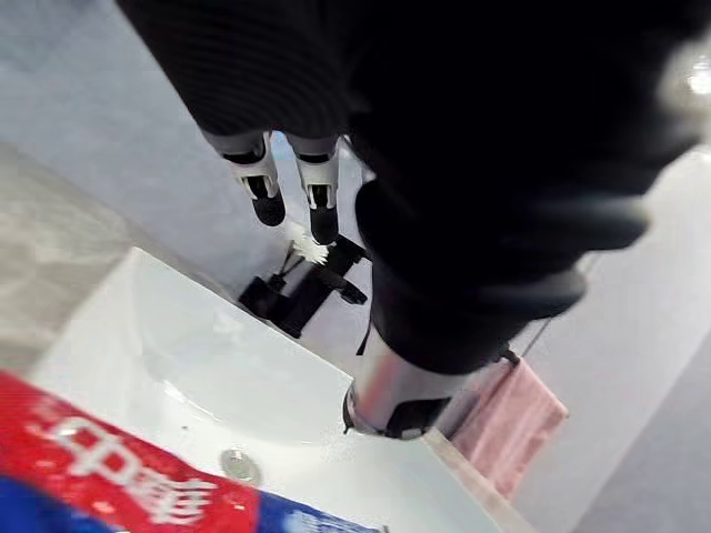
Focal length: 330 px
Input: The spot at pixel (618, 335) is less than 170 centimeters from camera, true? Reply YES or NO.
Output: YES
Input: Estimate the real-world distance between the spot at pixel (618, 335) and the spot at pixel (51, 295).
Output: around 111.7 centimeters
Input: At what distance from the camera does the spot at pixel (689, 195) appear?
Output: around 83.6 centimeters
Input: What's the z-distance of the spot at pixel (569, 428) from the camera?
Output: around 93.3 centimeters
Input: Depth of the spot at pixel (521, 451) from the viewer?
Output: around 86.2 centimeters
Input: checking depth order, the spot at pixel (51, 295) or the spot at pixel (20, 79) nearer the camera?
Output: the spot at pixel (51, 295)
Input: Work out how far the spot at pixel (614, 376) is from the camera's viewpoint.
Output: around 95.1 centimeters
